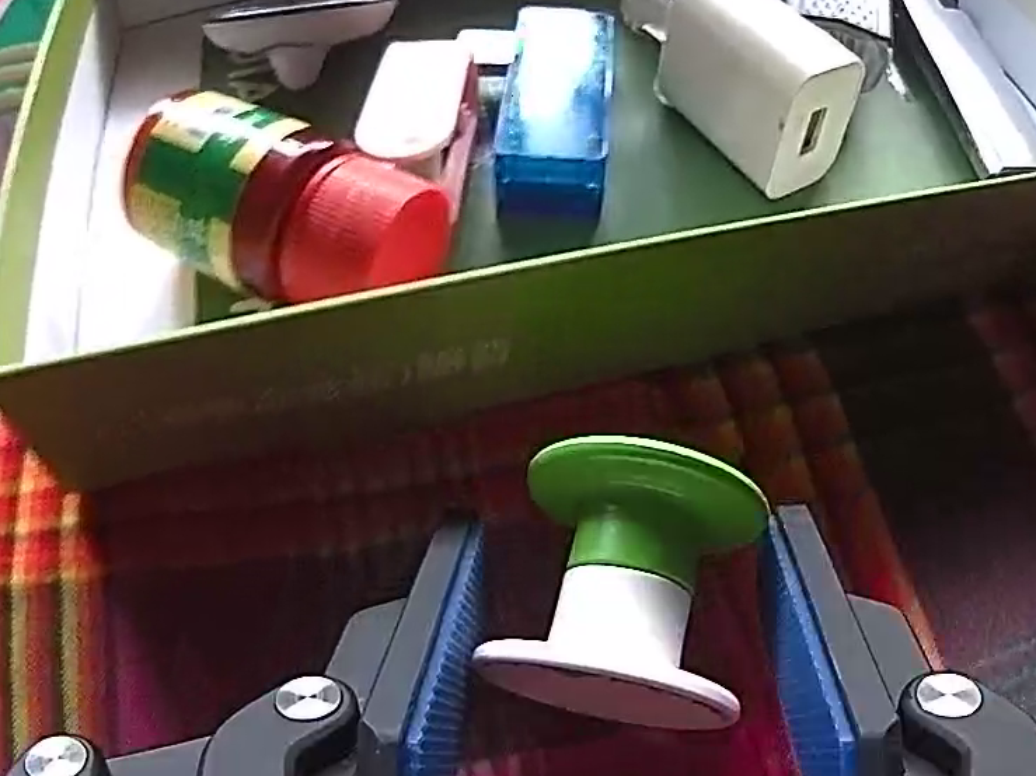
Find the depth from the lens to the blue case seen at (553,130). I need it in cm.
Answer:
16.3
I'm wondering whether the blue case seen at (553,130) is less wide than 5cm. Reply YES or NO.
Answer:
YES.
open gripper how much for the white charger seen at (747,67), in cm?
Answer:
4.5
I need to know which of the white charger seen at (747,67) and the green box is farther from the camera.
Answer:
white charger
